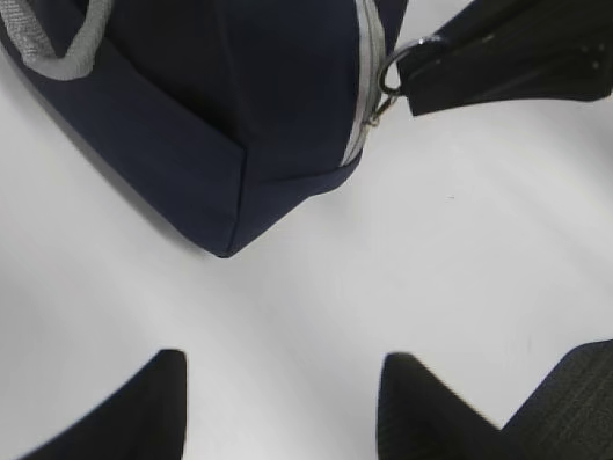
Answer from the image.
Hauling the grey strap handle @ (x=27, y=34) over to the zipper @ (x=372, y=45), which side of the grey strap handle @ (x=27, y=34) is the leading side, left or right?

Right.

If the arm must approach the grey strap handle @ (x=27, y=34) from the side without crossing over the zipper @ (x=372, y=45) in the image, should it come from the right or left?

Left.

